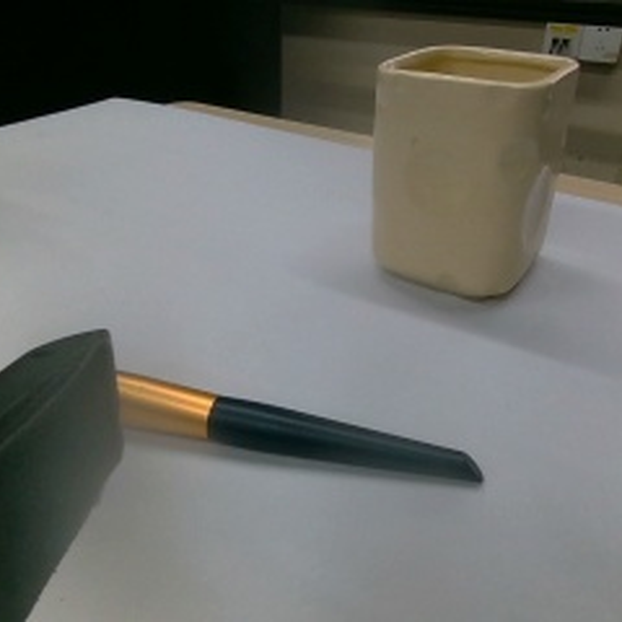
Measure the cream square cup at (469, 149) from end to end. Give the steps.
True size ~ 13.3 cm
Edge pixels: (453, 292), (481, 48)
Size in the image = sqrt((481 - 453)**2 + (292 - 48)**2) = 246 px
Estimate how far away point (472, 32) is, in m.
1.41
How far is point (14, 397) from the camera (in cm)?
6.6
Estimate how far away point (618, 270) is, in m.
0.32
